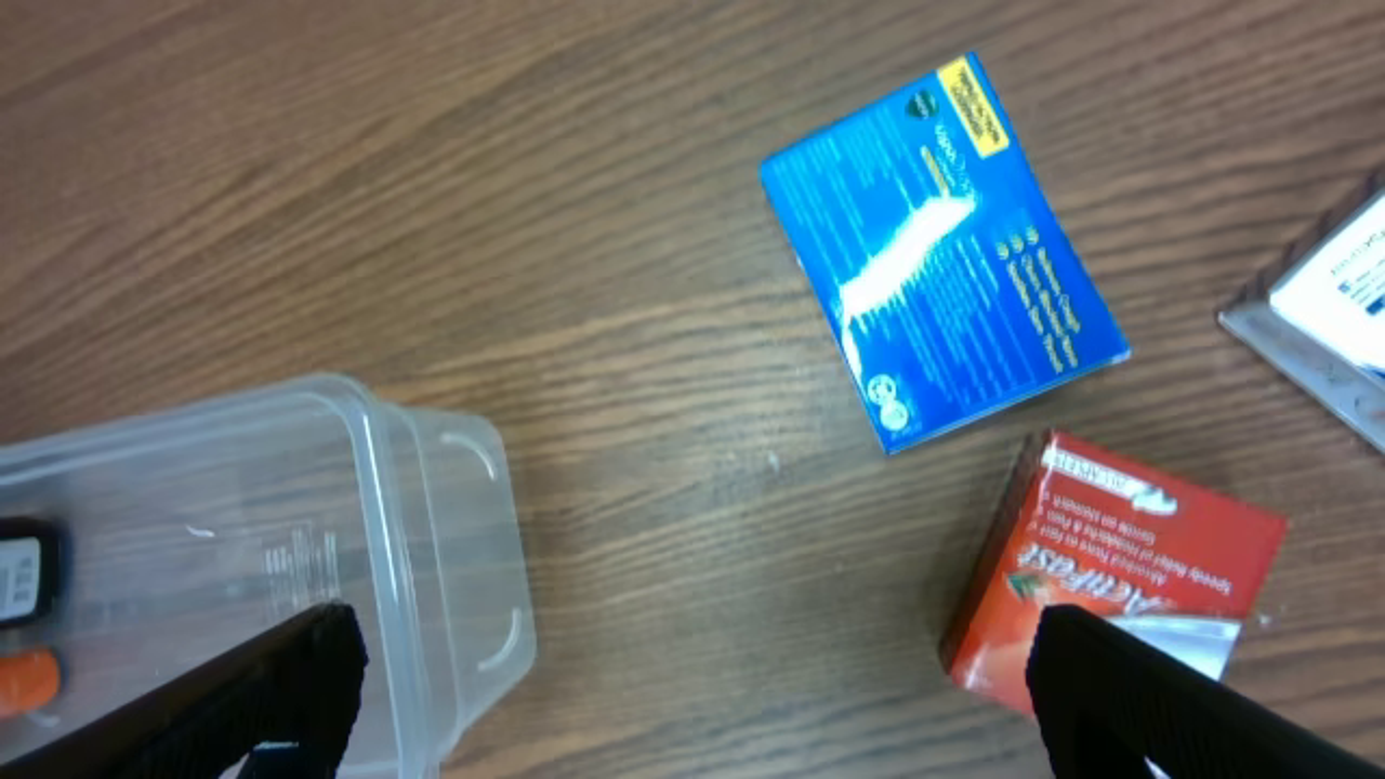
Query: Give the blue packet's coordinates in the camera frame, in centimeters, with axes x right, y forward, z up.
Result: (9.3, 23.0, 2.4)
